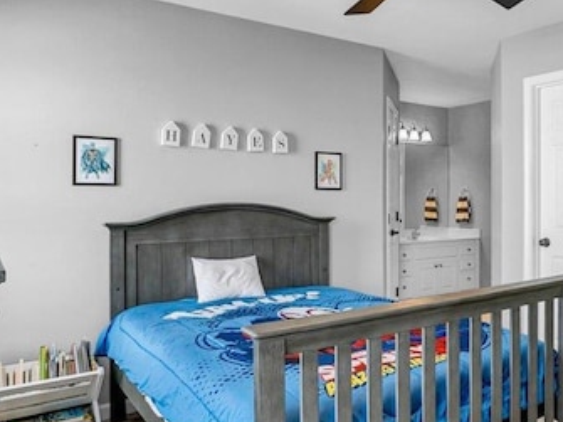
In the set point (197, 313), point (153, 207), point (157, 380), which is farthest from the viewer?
point (153, 207)

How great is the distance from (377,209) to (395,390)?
2701 millimetres

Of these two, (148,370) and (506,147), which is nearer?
(148,370)

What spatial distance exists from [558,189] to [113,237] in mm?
3006

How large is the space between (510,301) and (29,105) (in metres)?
2.79

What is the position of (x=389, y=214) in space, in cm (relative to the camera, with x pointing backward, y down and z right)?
(-464, 3, 95)

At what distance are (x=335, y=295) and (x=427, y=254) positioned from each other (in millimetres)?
2145

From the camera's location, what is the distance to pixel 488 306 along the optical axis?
6.46 ft

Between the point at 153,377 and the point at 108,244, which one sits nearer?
the point at 153,377

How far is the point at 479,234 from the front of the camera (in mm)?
5955

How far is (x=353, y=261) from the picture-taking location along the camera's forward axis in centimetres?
432

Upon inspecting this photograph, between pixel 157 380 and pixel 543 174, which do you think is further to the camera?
pixel 543 174

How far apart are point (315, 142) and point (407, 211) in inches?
109

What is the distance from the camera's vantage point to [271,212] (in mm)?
3928

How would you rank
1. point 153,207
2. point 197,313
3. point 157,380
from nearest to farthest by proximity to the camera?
point 157,380, point 197,313, point 153,207

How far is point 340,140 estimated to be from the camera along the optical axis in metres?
4.27

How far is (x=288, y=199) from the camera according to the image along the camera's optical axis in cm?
408

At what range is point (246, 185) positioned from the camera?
12.9 ft

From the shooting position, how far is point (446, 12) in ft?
11.3

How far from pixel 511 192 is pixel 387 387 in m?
2.57

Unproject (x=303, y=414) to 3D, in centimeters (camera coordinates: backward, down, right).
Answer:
(-159, 58, 7)

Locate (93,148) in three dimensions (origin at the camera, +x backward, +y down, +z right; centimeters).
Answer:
(-344, -38, -109)

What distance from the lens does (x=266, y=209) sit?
154 inches
